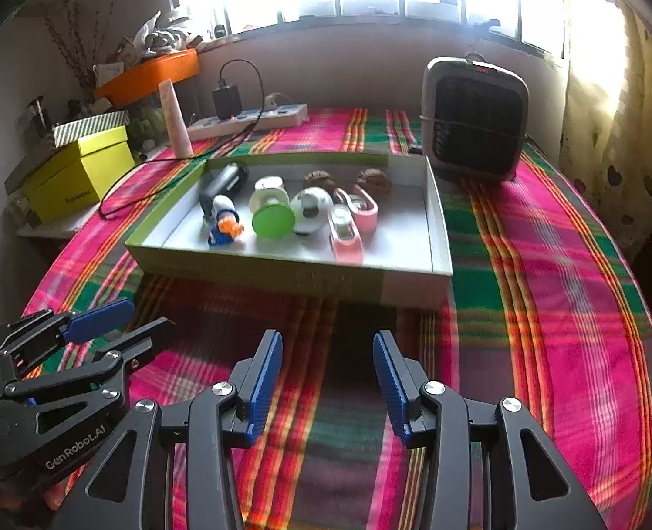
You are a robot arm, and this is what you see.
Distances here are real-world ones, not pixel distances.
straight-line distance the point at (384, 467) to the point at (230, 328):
4.8 inches
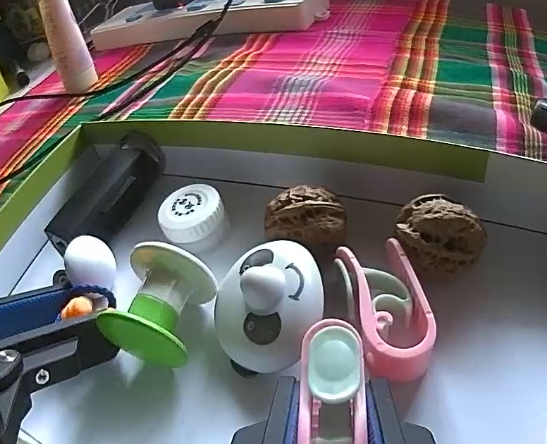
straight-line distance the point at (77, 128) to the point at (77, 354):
5.4 inches
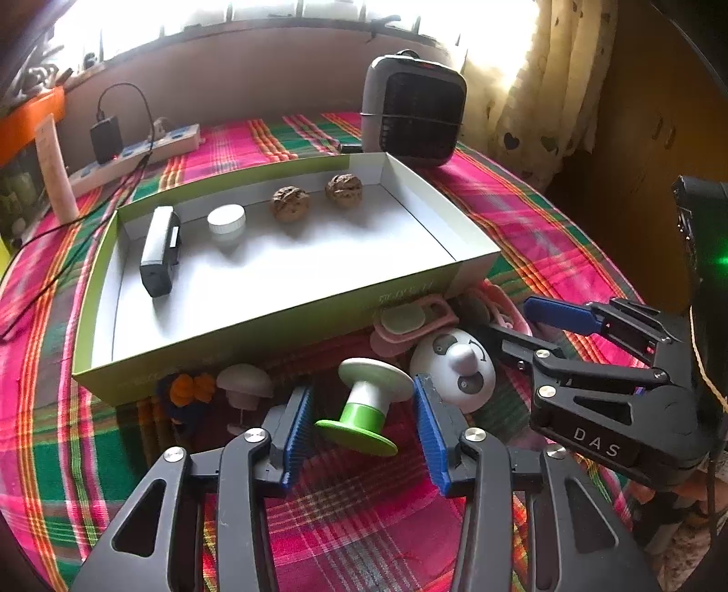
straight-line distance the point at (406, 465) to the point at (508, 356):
2.8 inches
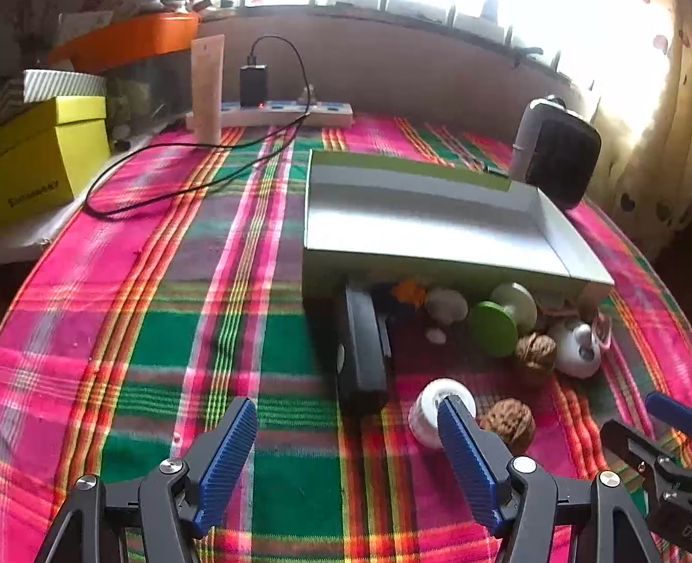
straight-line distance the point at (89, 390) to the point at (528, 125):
18.1 inches
